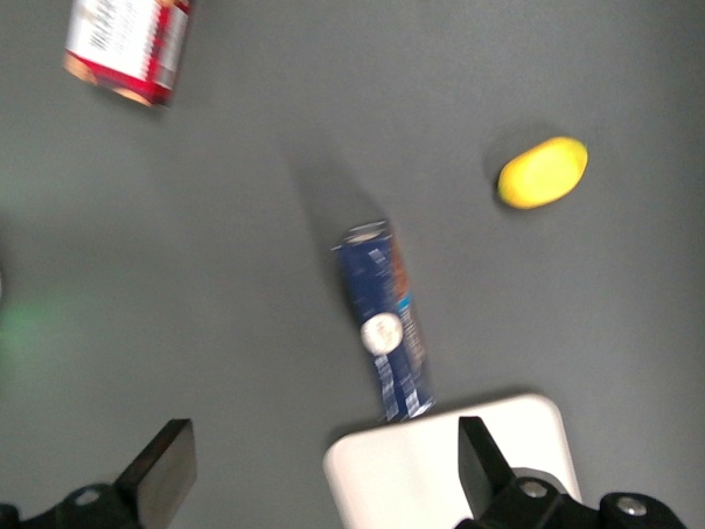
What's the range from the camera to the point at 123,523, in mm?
About 88 mm
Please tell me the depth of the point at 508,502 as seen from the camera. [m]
About 0.097 m
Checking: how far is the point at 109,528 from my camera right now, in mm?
About 87 mm
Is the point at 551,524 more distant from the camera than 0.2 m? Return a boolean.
False
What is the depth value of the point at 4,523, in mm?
About 95 mm
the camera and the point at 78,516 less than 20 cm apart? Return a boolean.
True
